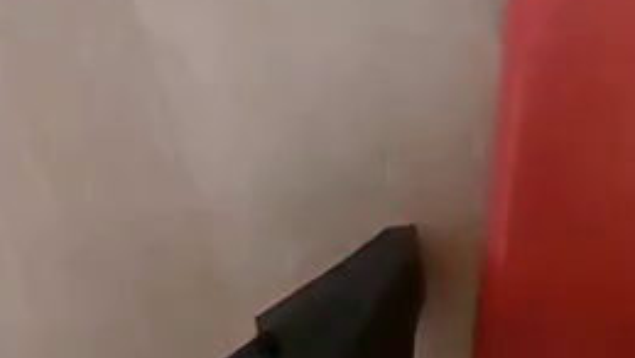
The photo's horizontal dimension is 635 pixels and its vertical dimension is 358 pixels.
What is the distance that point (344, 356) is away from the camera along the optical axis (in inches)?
2.84

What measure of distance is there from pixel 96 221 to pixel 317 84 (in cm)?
3.5

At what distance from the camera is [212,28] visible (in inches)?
4.35

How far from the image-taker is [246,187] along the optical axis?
11.0 cm

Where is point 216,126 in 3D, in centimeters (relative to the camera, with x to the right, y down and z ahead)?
(-1.3, -0.7, 11.1)

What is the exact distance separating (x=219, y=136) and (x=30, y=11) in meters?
0.030

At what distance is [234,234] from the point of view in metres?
0.111

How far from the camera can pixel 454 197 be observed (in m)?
0.105

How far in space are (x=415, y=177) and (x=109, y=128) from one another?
1.63 inches

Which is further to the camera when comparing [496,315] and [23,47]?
[23,47]

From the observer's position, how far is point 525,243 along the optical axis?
0.291 feet

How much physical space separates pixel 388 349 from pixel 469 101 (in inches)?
1.44

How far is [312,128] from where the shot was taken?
0.108 m

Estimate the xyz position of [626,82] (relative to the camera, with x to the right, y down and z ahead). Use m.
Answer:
(0.035, -0.011, 0.084)

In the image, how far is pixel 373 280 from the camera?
89 millimetres

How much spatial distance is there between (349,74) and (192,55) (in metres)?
0.021

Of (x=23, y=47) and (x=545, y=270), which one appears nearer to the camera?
(x=545, y=270)

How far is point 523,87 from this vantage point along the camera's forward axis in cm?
8.8

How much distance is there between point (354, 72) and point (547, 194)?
33 millimetres

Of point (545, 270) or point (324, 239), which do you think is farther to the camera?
point (324, 239)

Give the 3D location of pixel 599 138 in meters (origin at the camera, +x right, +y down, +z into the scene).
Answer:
(0.032, -0.004, 0.086)
